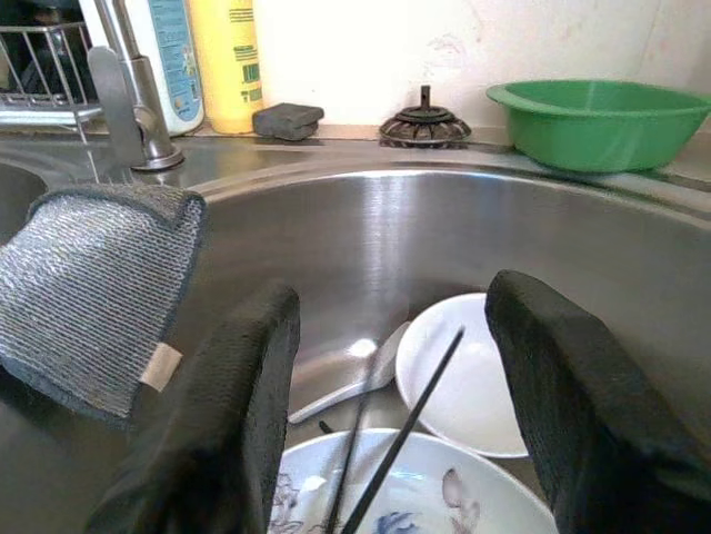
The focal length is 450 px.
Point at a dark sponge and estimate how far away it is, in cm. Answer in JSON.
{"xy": [287, 119], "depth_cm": 37.9}
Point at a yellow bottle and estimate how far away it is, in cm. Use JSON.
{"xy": [228, 61], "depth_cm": 35.9}
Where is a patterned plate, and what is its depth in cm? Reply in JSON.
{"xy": [422, 495], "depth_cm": 27.1}
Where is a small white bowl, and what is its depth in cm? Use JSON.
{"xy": [461, 384], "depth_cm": 32.2}
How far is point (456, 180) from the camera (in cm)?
33.4
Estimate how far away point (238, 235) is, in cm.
31.1
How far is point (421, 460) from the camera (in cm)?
27.9
